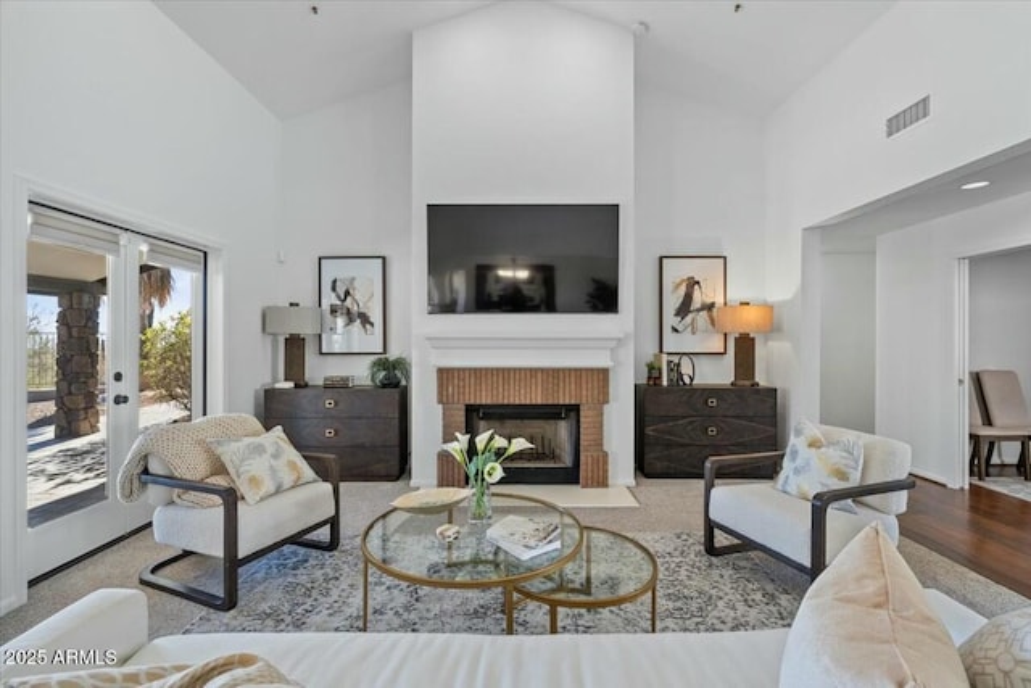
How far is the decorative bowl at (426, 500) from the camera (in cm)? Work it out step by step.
Edges: (390, 503), (469, 497)
Actual span: about 37.7 cm
Apparent span = sqrt((469 - 390)^2 + (503 - 497)^2) = 79 px
Focal length: about 490 px
Distance from the camera = focal length * actual span / apparent span = 490 * 37.7 / 79 = 233.8 cm
